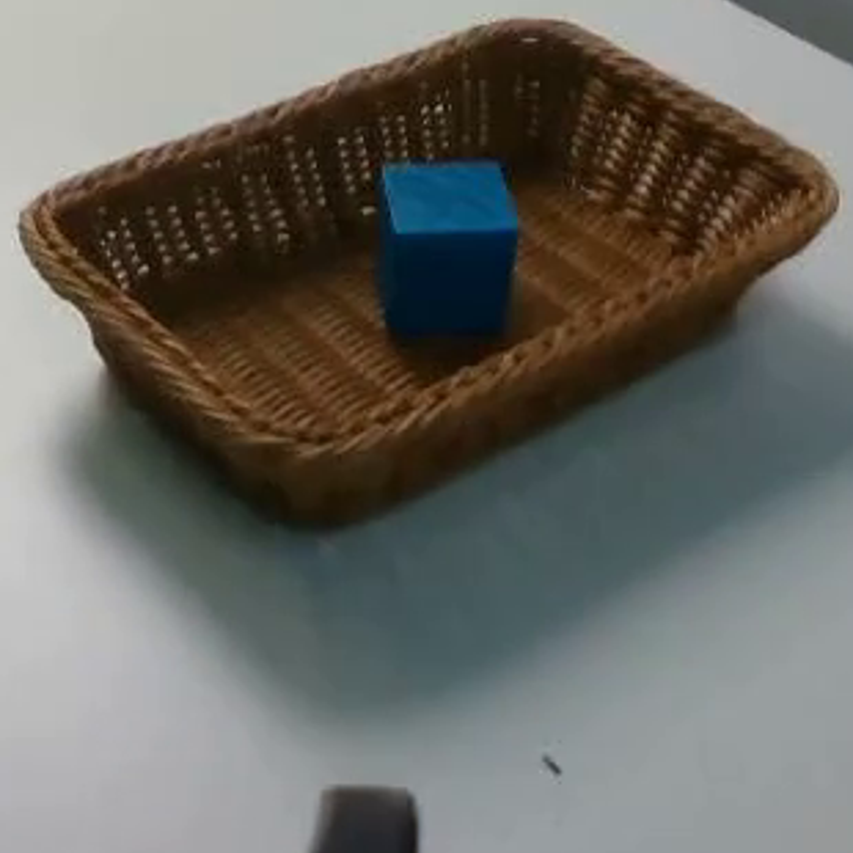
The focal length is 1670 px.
The distance between the lens and the basket is 0.546 m.
The cube is roughly 0.054 m across.
